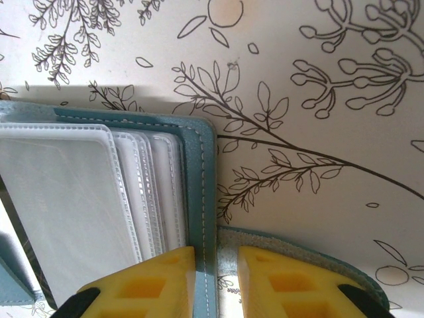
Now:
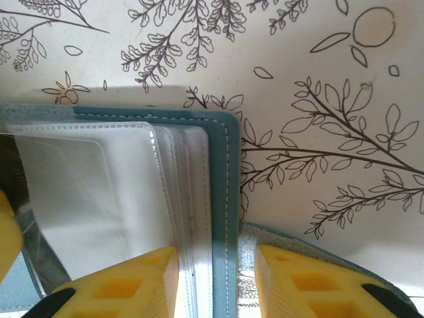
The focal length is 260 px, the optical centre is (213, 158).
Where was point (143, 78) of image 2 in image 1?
[53, 76]
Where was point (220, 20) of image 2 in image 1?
[99, 16]
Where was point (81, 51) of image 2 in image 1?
[3, 56]
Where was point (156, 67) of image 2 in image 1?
[61, 66]
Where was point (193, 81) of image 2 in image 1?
[92, 76]
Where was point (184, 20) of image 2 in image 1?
[72, 19]
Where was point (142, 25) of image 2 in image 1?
[42, 28]
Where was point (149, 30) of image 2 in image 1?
[48, 32]
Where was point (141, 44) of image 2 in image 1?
[45, 46]
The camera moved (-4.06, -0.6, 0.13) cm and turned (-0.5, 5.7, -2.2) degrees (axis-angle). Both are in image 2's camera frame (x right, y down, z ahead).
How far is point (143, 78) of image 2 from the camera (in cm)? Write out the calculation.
In image 1: (53, 76)
Lens distortion: small
With the camera's turn undone = (53, 76) rotated by (0.5, -5.7, 2.2) degrees = (18, 61)
Parallax in x = 18 − 143 = -125 px
Pixels from centre = 18 − 213 = -195 px
Depth = (focal length × move right − pixels from centre × move ahead) / parallax = (260 × (-4.06) − (-195) × 0.13) / (-125) = (-1055.6 − (-25.35)) / (-125) = -1030.25 / (-125) = 8.2 cm
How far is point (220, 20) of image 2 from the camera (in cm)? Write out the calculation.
In image 1: (99, 16)
Lens distortion: small
With the camera's turn undone = (99, 16) rotated by (0.5, -5.7, 2.2) degrees = (72, 1)
Parallax in x = 72 − 220 = -148 px
Pixels from centre = 72 − 213 = -141 px
Depth = (focal length × move right − pixels from centre × move ahead) / parallax = (260 × (-4.06) − (-141) × 0.13) / (-148) = (-1055.6 − (-18.33)) / (-148) = -1037.27 / (-148) = 7.0 cm
